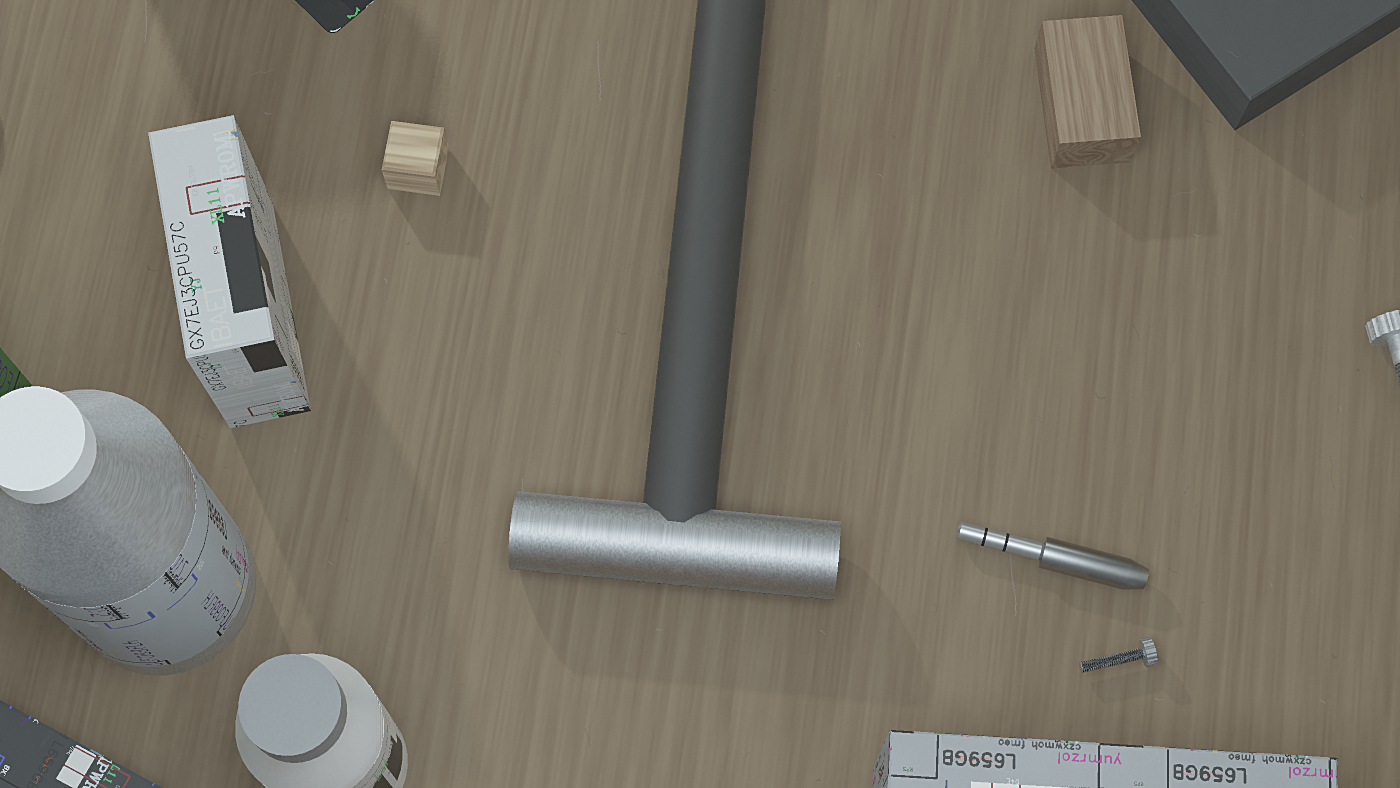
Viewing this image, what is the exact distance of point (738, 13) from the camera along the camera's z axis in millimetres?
852

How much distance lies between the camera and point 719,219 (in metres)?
0.827

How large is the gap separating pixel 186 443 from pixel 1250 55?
0.401 m

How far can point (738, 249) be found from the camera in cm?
83.1

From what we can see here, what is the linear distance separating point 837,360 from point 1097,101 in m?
0.131

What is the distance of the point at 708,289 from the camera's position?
81.8 cm

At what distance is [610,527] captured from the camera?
79.1 centimetres

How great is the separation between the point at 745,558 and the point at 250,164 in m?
0.214

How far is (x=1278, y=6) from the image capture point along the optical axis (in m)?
0.850

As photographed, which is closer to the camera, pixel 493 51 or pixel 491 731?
pixel 491 731

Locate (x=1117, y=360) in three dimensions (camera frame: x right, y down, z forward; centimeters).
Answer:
(14.8, -1.2, 83.7)

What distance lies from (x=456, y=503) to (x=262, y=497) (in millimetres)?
67

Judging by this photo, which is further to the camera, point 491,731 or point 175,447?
point 491,731

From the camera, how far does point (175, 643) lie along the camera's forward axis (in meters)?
0.767

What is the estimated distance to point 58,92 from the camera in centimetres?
87.0

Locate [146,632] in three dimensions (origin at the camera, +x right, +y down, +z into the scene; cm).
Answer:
(-17.4, 7.5, 74.4)

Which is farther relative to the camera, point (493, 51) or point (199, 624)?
point (493, 51)

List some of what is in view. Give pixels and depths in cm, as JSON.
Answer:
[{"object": "block", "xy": [1086, 91], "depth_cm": 84.5}, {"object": "bolt", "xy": [1128, 656], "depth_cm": 79.7}]
